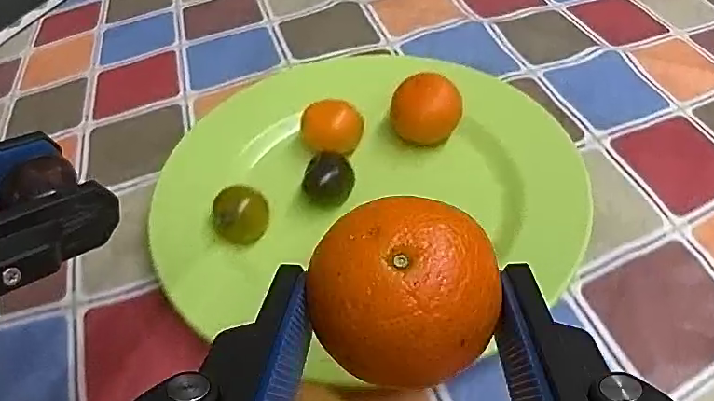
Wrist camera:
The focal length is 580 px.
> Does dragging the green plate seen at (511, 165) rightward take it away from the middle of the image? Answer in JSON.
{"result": "yes"}
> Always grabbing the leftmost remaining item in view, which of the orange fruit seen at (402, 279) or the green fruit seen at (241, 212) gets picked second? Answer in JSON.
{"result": "the orange fruit"}
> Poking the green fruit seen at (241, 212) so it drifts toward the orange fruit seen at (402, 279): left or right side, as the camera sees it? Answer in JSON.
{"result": "left"}
